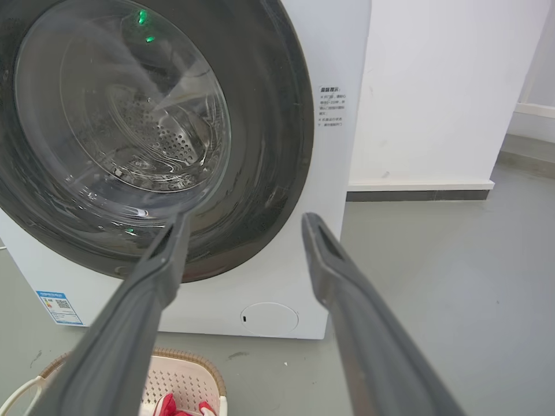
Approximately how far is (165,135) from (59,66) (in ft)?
0.538

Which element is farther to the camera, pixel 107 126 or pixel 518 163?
pixel 518 163

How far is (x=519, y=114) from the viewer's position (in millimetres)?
1341

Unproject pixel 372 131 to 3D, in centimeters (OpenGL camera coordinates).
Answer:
(30.1, 24.8, -96.4)

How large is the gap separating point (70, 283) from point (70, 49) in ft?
1.436

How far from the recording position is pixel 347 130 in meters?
0.373

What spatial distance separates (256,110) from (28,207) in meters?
0.385

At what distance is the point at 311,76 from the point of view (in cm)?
33.7

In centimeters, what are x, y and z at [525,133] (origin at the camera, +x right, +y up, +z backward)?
(109.2, 33.1, -137.0)

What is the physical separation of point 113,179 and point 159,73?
0.197 meters

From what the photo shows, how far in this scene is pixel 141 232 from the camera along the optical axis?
433 millimetres

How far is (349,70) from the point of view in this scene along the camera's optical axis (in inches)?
13.25

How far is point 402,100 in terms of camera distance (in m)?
0.910

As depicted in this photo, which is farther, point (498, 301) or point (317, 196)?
point (498, 301)

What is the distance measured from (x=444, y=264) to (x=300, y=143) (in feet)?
2.316

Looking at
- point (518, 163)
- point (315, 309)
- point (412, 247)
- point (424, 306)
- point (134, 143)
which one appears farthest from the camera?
point (518, 163)

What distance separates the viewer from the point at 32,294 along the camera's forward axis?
730mm

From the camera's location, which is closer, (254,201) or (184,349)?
(254,201)

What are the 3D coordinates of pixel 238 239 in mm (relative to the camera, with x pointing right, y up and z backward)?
(-58, -45, -413)

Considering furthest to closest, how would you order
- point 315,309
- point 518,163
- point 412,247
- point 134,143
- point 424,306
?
1. point 518,163
2. point 412,247
3. point 424,306
4. point 315,309
5. point 134,143

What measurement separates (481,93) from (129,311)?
110.5 cm

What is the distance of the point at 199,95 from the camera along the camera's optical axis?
36.9cm

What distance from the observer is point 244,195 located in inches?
15.18
